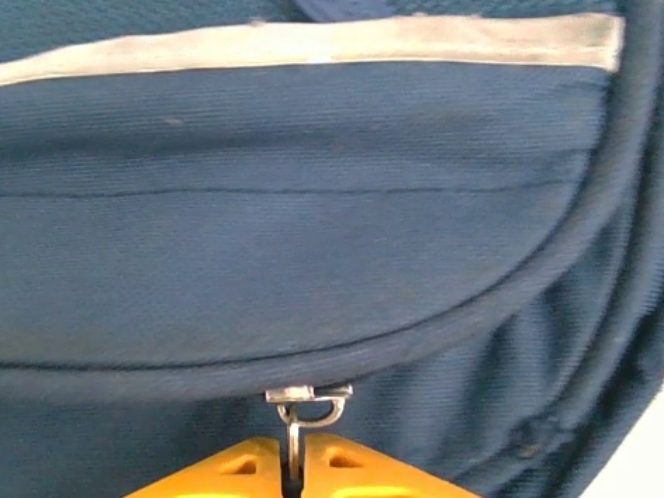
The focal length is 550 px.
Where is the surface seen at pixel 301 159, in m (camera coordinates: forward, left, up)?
(0.089, 0.005, 0.014)

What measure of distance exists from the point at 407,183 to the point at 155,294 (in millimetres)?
45

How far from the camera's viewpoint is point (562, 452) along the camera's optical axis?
0.116m

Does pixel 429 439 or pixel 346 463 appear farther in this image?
pixel 429 439

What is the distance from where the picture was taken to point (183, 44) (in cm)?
8.8

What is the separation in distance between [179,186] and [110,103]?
17 mm

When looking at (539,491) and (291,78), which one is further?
(539,491)

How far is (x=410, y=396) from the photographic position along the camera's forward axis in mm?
107

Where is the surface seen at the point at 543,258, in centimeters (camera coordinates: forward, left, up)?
(8.9, -3.3, -0.1)

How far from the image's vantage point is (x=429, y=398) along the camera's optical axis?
0.108 meters

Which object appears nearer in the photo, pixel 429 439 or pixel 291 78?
pixel 291 78

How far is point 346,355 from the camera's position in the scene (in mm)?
77

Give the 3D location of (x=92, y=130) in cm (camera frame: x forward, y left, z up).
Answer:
(8.5, 3.8, 1.9)

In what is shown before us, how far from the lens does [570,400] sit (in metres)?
0.112

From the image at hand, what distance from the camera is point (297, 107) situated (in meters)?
0.086

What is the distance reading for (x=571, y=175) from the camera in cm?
9.5

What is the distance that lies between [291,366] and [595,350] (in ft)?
0.232

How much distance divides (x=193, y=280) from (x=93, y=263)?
0.016 meters

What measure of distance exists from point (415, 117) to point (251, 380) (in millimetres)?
49

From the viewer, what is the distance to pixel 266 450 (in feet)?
0.270
